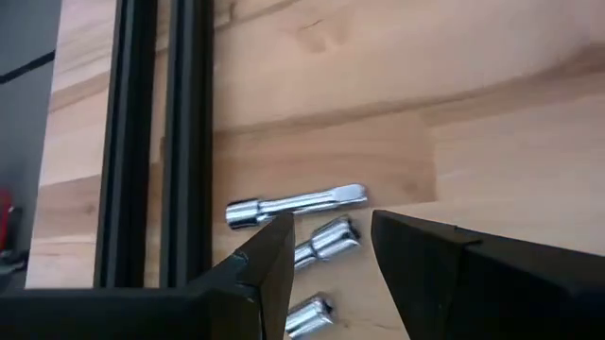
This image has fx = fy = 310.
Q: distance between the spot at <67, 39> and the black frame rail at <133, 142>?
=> approximately 0.162 m
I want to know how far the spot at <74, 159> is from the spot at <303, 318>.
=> approximately 0.223 m
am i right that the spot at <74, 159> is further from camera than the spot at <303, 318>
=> yes
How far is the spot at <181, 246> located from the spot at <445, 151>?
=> approximately 0.143 m
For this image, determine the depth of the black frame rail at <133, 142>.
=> approximately 0.205 m
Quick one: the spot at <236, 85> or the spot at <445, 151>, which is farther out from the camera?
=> the spot at <236, 85>
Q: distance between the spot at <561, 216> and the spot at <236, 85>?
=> approximately 0.175 m
